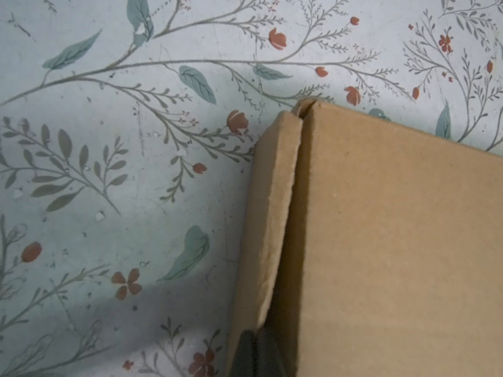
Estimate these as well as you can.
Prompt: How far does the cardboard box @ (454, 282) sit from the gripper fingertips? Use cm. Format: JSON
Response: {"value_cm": 9.9}

